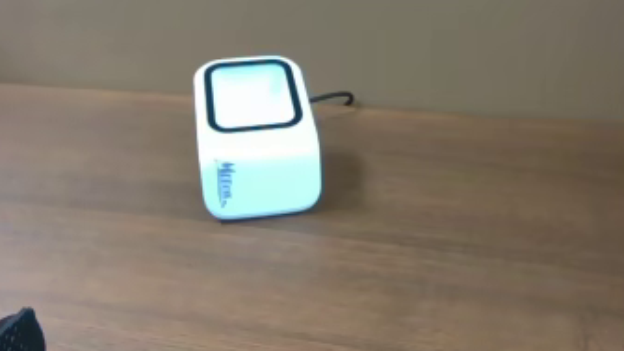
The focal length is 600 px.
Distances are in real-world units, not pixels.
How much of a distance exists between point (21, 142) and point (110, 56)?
148 millimetres

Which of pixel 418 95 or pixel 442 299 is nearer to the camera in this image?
pixel 442 299

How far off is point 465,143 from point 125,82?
0.390m

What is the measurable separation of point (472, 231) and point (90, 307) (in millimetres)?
263

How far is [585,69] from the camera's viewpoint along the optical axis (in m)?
0.569

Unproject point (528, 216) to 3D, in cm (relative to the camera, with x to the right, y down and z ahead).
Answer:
(16.4, 3.1, 45.4)

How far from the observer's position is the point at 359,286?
0.392 meters

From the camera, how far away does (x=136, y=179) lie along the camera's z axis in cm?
51.7

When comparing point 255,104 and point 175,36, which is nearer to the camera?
point 255,104

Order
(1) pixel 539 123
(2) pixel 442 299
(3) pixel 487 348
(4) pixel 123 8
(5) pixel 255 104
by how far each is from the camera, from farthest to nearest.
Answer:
(4) pixel 123 8
(1) pixel 539 123
(5) pixel 255 104
(2) pixel 442 299
(3) pixel 487 348

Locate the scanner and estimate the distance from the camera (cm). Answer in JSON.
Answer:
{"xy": [257, 138], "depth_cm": 44.4}

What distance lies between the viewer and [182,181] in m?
0.512

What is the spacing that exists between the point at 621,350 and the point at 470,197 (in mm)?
169

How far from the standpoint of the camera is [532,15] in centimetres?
55.3

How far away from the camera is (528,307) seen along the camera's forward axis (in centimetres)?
37.1

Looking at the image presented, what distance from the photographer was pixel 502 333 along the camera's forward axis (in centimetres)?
35.3

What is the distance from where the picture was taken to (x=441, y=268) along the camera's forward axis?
0.405 m

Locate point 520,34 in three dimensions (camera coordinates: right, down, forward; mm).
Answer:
(202, -136, 564)
